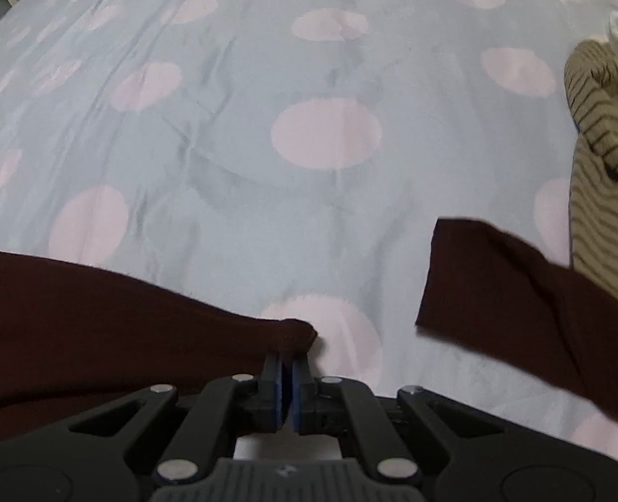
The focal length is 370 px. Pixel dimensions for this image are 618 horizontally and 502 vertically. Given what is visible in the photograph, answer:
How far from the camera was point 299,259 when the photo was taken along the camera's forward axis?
204 millimetres

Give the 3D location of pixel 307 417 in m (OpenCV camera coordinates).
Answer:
(0.000, 0.043, 0.091)

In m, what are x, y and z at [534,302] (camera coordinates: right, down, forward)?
(0.115, 0.024, 0.164)

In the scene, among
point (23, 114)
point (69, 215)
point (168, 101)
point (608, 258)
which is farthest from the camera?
point (23, 114)

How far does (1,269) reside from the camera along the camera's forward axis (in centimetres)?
19.5

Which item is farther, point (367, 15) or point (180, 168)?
point (367, 15)

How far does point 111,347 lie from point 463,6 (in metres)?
0.435

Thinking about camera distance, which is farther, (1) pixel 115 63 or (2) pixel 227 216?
(1) pixel 115 63

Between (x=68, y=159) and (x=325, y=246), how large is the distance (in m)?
0.241

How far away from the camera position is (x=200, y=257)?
0.696 feet

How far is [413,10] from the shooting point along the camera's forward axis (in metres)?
0.312

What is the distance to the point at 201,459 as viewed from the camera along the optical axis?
0.186 feet

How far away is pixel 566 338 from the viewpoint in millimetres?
153

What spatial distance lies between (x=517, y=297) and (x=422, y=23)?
0.274m

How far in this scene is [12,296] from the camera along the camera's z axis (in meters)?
0.187

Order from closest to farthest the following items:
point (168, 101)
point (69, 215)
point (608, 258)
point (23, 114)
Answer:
point (608, 258) → point (69, 215) → point (168, 101) → point (23, 114)

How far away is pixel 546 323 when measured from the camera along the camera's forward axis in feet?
0.523

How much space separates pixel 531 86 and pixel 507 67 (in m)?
0.028

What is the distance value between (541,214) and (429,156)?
81mm

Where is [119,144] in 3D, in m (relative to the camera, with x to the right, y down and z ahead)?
(-0.151, -0.088, 0.267)

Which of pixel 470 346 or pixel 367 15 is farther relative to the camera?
pixel 367 15

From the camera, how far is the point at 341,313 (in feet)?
0.617

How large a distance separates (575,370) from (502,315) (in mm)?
55
